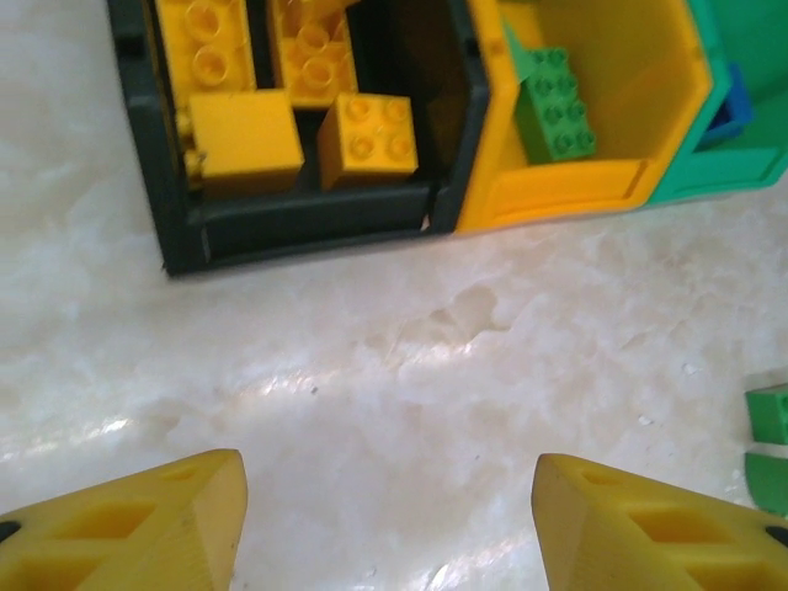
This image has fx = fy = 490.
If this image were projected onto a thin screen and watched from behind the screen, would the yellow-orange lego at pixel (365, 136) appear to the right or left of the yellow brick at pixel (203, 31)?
left
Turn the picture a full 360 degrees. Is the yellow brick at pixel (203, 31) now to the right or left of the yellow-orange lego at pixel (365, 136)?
left
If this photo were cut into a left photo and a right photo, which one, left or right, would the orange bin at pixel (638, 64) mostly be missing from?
left
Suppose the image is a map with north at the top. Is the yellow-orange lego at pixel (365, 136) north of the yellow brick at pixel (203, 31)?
no
